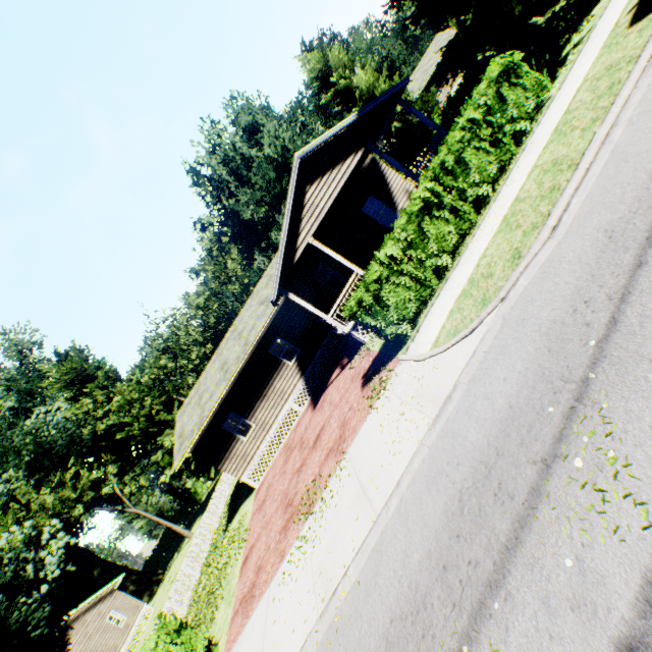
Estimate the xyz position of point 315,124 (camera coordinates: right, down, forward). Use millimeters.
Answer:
(-1740, -32730, 53031)

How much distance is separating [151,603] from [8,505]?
20.2 meters

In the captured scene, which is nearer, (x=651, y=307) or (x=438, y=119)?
(x=651, y=307)

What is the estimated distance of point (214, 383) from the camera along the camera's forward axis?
63.6 feet

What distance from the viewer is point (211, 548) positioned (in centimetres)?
2128

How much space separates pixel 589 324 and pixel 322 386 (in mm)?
14530

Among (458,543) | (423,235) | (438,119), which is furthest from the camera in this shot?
(438,119)

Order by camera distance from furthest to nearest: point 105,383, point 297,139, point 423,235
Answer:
point 297,139
point 105,383
point 423,235

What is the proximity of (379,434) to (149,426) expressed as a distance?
3972 cm

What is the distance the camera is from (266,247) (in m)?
53.5

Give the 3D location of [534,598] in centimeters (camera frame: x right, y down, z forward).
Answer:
(197, 258, 309)

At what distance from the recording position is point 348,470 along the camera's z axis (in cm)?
850

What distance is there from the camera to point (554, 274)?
541 centimetres

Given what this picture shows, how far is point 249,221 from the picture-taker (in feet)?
175

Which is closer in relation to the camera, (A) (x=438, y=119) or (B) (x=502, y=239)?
(B) (x=502, y=239)

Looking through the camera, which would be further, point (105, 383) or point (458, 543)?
point (105, 383)

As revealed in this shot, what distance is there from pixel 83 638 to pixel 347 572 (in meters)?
36.8

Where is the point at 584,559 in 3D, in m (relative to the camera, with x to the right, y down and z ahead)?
(2.30, 2.08, 2.90)

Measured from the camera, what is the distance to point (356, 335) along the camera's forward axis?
1431 cm

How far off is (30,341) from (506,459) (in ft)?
200

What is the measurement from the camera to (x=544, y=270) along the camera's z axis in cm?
571

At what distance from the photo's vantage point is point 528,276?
6055 millimetres

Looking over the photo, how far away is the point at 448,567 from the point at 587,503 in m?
1.93
